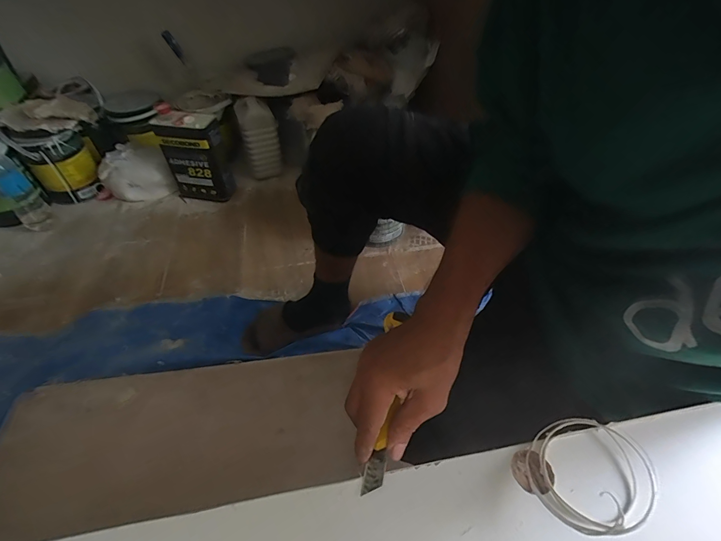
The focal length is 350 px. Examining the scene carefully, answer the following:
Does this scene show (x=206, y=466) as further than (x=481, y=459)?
Yes

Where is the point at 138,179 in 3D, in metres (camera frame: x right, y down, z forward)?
(-0.643, -0.264, 1.028)

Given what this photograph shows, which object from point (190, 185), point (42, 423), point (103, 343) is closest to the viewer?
point (42, 423)

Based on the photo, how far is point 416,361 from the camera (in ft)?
1.007

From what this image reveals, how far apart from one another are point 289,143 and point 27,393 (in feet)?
2.864

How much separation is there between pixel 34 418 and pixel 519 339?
0.821 m

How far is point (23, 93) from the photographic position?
0.959 meters

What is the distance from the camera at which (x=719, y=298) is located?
247 mm

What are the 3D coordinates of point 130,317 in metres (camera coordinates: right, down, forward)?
(-0.518, 0.105, 0.798)

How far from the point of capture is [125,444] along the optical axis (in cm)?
58.3

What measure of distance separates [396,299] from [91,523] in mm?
630

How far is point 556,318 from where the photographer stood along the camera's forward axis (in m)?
0.412

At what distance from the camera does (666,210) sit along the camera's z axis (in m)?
0.226

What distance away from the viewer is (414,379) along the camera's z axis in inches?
11.89

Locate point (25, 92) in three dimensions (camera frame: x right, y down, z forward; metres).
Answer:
(-0.923, -0.490, 0.976)

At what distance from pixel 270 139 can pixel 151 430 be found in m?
0.855

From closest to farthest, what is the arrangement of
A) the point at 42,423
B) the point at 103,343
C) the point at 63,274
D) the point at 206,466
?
the point at 206,466 < the point at 42,423 < the point at 103,343 < the point at 63,274

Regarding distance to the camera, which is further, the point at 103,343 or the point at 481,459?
the point at 103,343

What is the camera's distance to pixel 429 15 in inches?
42.36

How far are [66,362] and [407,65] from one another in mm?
1208

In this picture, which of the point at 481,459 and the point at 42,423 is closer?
the point at 481,459

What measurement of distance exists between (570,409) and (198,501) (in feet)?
1.732

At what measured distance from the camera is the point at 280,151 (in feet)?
3.788
